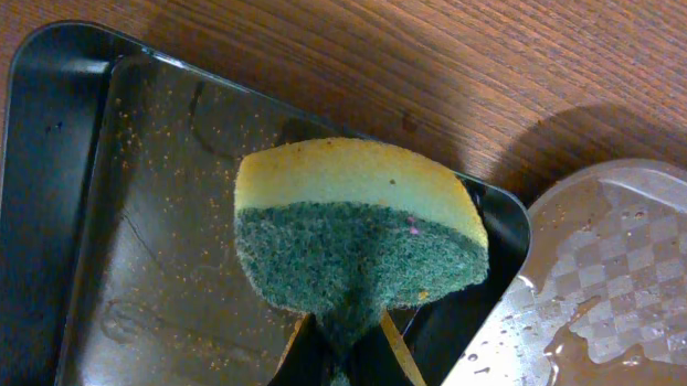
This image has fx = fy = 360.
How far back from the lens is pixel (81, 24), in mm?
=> From the lens, pixel (81, 24) is about 108 millimeters away.
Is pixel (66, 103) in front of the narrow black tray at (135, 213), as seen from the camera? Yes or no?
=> Yes.
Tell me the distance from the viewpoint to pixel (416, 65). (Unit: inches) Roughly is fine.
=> Pixel (416, 65) is at a depth of 6 inches.
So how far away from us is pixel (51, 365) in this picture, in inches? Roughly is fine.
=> Pixel (51, 365) has a depth from the camera of 8 inches.
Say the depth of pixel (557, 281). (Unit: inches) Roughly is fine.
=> The z-distance from the camera to pixel (557, 281) is 7 inches.
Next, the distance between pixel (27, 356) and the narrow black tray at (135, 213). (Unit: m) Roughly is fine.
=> Going straight from pixel (27, 356) to the narrow black tray at (135, 213) covers 0.09 meters.
